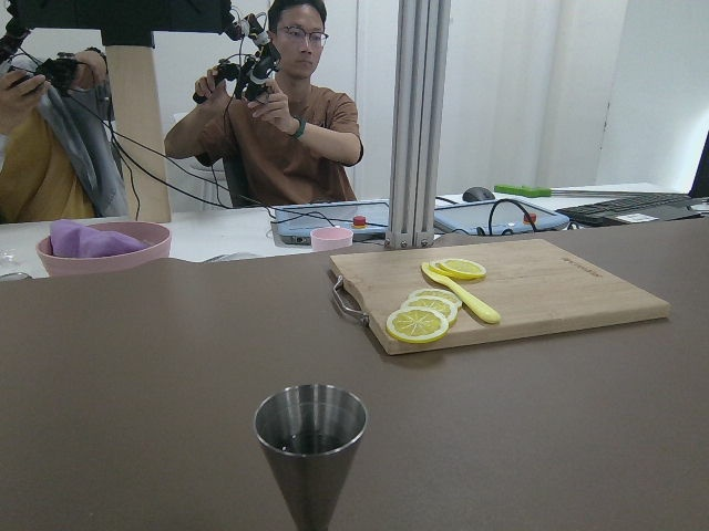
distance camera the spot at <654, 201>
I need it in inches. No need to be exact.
54
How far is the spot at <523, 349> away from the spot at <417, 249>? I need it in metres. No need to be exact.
0.24
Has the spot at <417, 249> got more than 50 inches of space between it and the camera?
No
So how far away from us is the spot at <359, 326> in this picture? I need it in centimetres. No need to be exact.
53
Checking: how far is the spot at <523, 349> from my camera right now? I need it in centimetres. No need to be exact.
50
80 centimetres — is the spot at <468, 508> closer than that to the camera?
Yes
